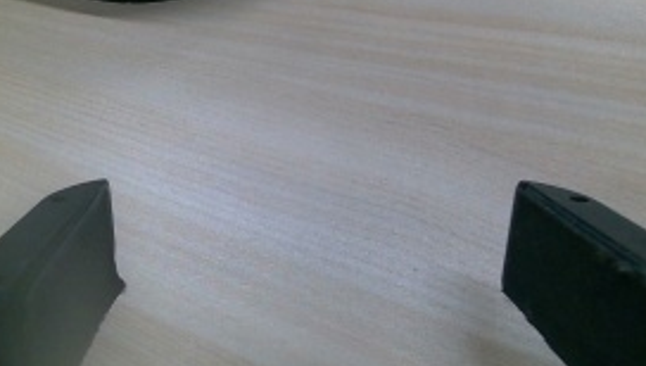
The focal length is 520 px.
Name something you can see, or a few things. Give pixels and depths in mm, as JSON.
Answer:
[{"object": "pale wooden table", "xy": [293, 129], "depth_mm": 152}]

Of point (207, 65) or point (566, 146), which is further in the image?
point (207, 65)

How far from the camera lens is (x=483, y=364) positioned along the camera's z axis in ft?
0.404

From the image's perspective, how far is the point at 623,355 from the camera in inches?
2.92

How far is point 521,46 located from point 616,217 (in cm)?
8.4

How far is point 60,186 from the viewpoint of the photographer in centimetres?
15.4

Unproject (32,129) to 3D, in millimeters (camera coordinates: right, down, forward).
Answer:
(-99, -18, 164)

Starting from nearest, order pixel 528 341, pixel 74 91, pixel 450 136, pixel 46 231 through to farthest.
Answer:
pixel 46 231
pixel 528 341
pixel 450 136
pixel 74 91

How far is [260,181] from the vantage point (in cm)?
14.7

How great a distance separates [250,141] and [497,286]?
7.7cm

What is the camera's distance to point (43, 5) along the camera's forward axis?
186 millimetres

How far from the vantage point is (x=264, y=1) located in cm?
17.3

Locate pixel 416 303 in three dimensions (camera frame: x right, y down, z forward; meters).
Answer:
(0.023, 0.029, 0.130)

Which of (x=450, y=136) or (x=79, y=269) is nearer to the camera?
(x=79, y=269)

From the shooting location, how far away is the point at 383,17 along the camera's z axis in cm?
16.4

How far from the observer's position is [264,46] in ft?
0.543

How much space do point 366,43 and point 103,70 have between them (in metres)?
0.090

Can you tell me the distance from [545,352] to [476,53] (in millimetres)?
83
